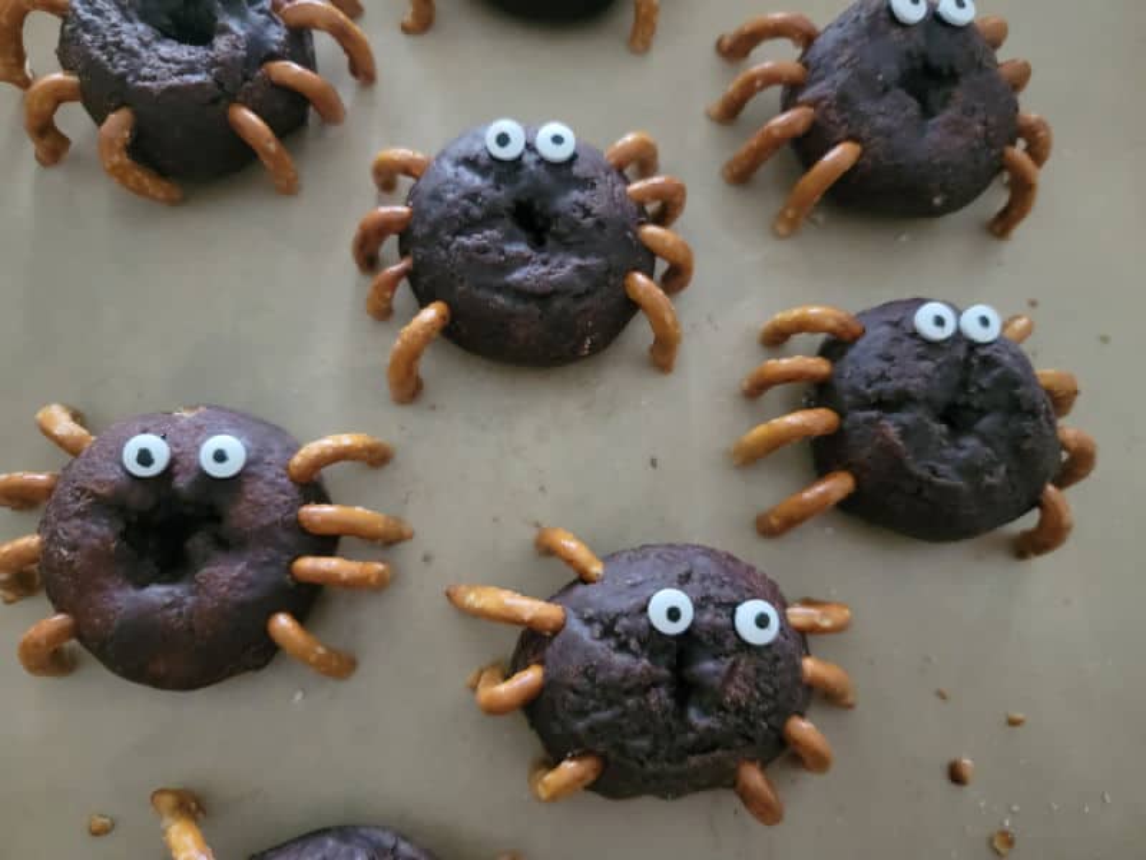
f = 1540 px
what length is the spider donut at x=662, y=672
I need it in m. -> Somewhere around 0.086 m.
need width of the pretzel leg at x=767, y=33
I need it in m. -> It measures about 0.007 m.
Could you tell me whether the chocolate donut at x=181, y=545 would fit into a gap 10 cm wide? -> Yep.
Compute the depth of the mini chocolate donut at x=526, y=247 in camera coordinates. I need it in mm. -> 344 mm.
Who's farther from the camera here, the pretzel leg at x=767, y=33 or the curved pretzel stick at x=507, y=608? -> Farther: the pretzel leg
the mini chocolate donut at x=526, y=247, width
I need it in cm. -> Maybe 5.6 cm.
